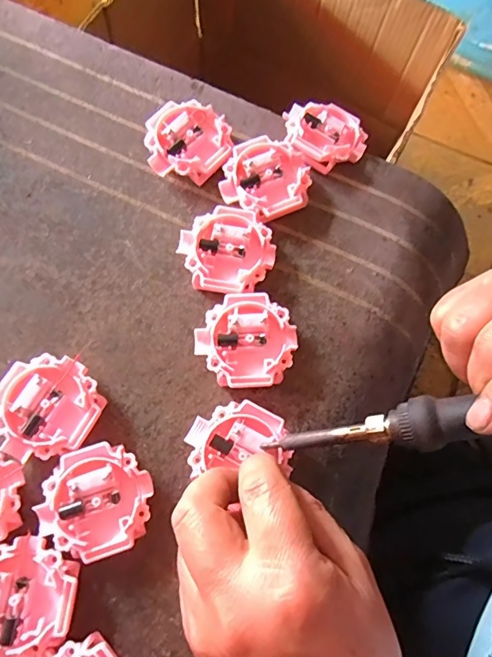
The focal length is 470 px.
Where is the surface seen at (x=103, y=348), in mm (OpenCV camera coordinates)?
(-81, 11, 267)

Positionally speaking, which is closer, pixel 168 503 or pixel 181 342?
pixel 168 503

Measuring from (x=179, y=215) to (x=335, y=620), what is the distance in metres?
0.229

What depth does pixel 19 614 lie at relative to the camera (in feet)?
0.704

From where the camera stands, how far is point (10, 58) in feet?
1.063

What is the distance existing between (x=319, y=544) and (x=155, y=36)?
2.911 feet

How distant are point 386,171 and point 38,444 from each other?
0.265 meters

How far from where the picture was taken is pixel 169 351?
10.56 inches

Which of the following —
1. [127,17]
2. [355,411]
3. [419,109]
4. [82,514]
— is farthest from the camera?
[127,17]

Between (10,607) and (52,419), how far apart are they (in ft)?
0.287

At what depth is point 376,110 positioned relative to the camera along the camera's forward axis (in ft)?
2.480

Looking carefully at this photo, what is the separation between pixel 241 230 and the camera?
276 millimetres

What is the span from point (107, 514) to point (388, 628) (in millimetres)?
137

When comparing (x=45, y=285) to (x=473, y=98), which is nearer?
(x=45, y=285)

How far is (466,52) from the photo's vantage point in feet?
3.777

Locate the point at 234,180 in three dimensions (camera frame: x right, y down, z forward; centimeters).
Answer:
(-0.7, -9.1, 29.0)

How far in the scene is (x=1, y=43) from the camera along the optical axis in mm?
327

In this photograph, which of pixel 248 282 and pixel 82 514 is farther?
pixel 248 282

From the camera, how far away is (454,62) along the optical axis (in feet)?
3.868

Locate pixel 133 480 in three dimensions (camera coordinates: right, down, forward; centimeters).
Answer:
(-5.7, 7.7, 23.5)

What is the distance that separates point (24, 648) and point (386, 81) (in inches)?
30.35

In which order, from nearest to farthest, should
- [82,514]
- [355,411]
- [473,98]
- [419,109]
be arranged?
[82,514], [355,411], [419,109], [473,98]

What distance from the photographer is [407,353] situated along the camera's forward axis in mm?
293
